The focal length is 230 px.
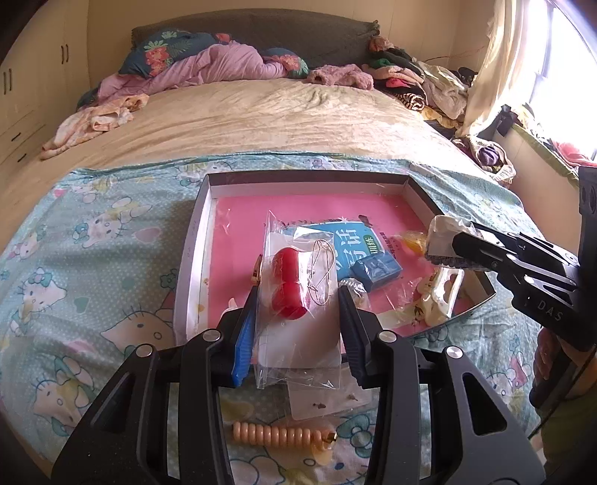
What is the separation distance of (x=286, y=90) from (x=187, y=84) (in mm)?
643

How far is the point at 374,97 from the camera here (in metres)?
1.014

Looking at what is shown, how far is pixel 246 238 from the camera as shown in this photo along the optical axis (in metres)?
0.245

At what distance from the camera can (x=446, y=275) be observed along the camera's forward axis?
0.199 metres

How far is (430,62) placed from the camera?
4.695ft

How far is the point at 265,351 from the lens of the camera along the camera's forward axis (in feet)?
0.310

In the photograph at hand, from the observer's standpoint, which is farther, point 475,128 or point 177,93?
point 475,128

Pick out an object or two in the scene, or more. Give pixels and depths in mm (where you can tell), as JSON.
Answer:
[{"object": "small blue box", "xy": [377, 268], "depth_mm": 202}, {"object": "Hello Kitty cloth", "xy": [93, 242]}, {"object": "beige coil band", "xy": [284, 435]}, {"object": "clear earring bag", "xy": [328, 399]}, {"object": "blue card", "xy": [351, 242], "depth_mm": 252}, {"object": "pink floor", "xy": [243, 216], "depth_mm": 268}]

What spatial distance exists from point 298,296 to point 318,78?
137.5 cm

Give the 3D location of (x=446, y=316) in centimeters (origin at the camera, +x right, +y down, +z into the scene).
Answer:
(13.2, 7.0, 16.5)

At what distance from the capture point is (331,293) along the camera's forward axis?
0.111 m

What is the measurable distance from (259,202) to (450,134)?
1.743 metres

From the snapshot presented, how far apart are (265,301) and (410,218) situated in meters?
0.272

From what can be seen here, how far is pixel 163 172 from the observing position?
0.328 metres

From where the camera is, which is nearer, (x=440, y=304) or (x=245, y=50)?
(x=440, y=304)

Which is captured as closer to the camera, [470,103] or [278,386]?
[278,386]

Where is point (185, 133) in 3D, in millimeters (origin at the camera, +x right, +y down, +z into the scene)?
(-266, -248, 456)

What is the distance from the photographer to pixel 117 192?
0.926 feet
